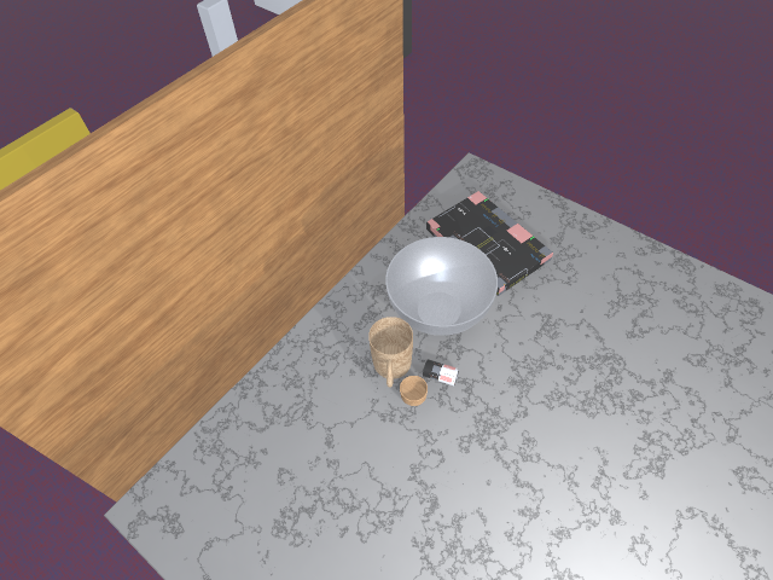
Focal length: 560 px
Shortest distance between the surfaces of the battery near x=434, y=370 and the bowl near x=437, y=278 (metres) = 0.046
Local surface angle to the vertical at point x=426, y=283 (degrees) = 46
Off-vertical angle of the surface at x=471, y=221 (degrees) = 90
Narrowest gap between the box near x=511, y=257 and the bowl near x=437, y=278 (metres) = 0.038
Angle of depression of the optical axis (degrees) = 54
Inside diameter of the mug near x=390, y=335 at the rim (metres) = 0.076
